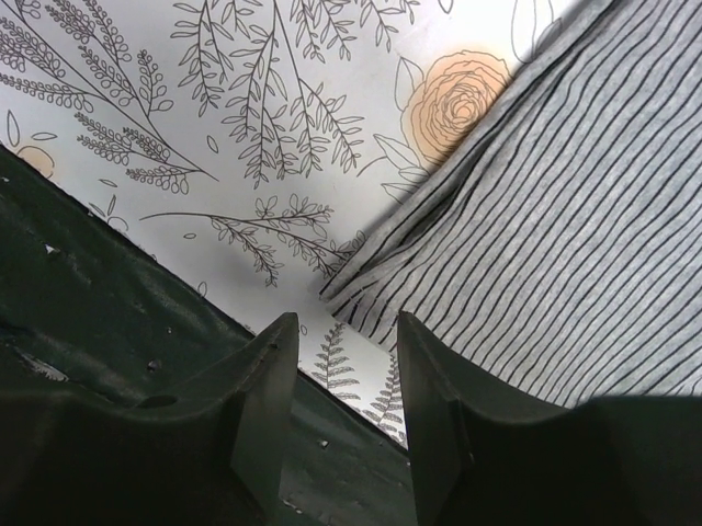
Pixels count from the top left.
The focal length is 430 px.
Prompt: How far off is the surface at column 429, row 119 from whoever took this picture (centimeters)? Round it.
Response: Around 14 cm.

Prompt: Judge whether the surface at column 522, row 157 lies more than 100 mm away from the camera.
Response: yes

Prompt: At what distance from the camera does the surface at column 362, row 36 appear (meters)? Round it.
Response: 0.13 m.

